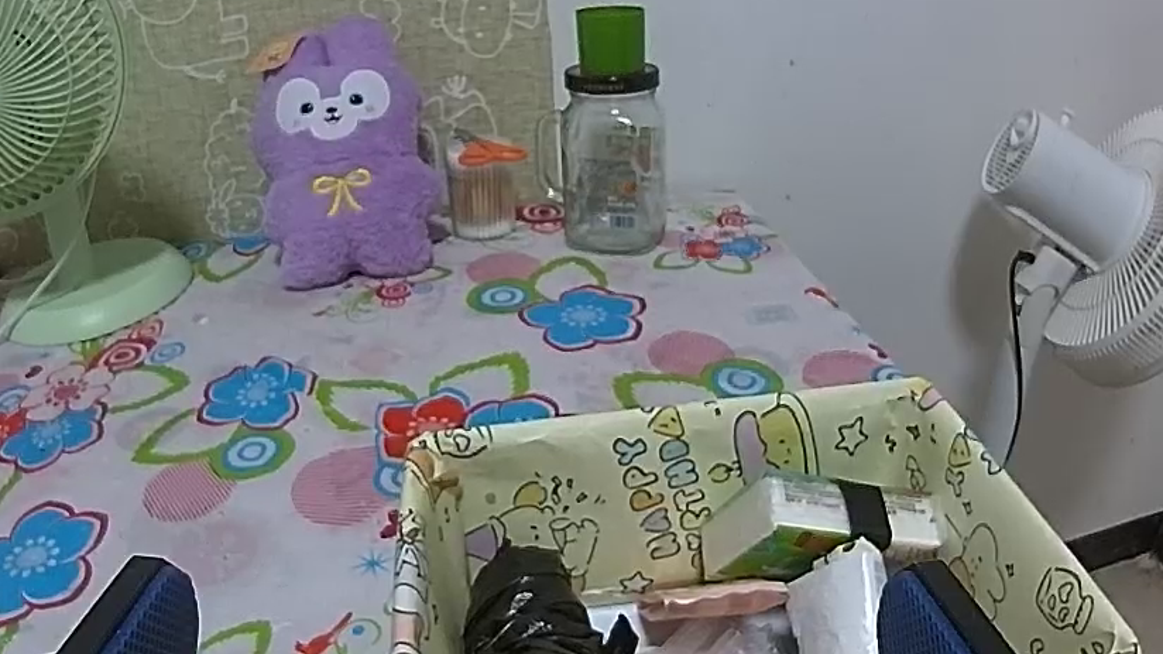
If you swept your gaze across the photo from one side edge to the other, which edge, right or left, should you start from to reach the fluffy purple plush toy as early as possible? left
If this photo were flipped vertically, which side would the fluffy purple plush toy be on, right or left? left
